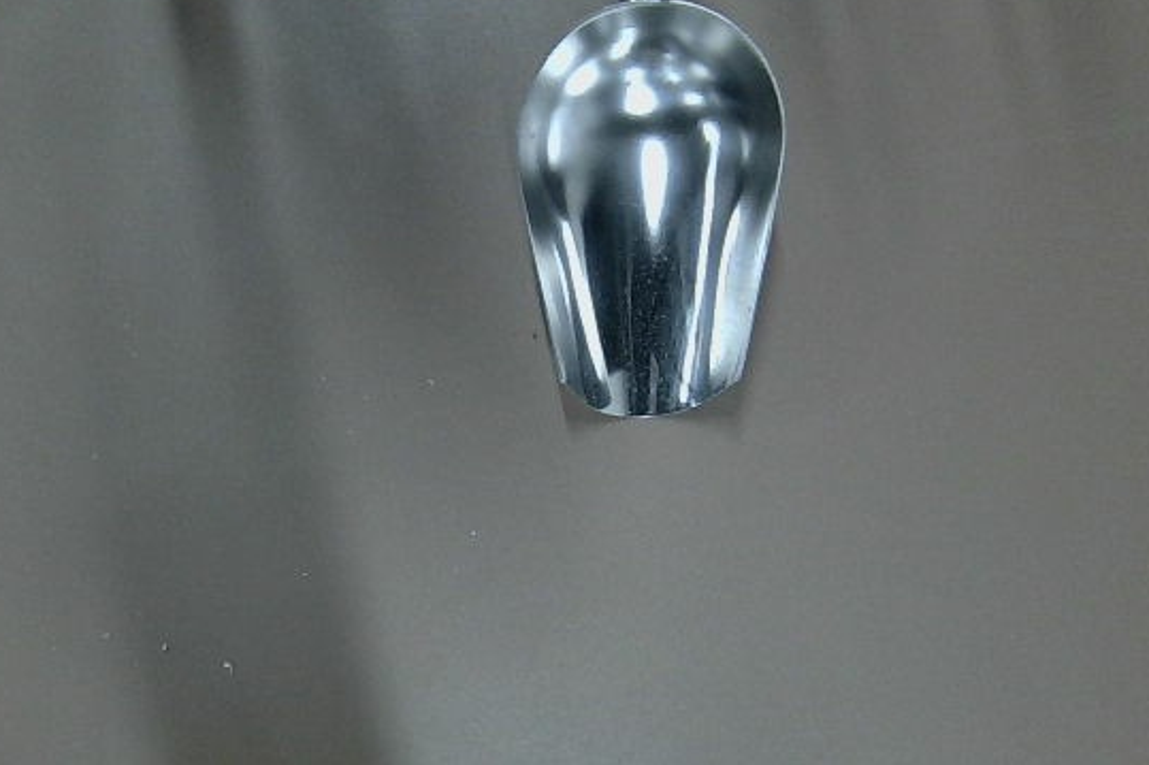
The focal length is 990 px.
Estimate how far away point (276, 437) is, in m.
0.401
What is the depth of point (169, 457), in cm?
40.2
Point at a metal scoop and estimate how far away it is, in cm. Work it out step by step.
Position in the image: (649, 118)
Edges: (525, 200), (774, 200)
Size in the image = 774 - 525 = 249 px
Actual size ≈ 9.2 cm
Depth = focal length × actual size / size in the image = 990 × 9.2 / 249 = 36.6 cm
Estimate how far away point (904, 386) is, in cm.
39.3
